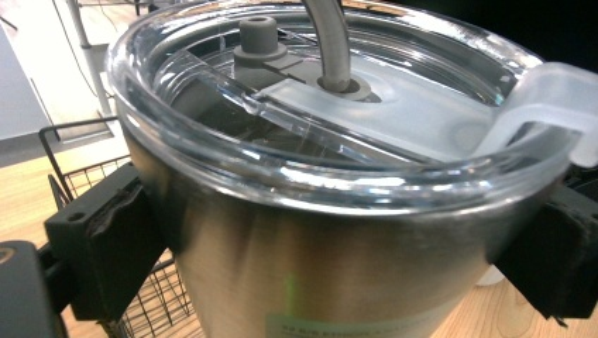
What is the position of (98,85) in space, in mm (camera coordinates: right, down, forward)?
(-1055, -442, 1593)

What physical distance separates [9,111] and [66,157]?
1.368m

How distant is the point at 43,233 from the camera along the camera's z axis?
30.6 centimetres

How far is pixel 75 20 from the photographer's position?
138.7 centimetres

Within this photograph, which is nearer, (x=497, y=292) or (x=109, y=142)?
(x=497, y=292)

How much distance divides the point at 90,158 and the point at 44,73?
2391 millimetres

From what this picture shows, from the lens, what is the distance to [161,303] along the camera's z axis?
255mm

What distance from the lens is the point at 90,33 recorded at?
1641 millimetres

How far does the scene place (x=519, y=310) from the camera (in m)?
0.272

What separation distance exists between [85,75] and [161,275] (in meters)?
2.322

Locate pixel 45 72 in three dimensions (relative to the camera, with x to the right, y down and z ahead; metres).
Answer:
(-1.813, -0.694, 2.173)

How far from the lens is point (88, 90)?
198.4cm

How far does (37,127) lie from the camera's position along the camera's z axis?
1.448 metres

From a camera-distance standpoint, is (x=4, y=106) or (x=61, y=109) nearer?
(x=4, y=106)

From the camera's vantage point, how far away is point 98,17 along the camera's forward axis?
5.361 ft

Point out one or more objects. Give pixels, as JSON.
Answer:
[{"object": "steel tumbler", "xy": [318, 233]}]

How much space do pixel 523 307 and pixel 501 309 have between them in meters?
0.020

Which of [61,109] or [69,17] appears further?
[61,109]
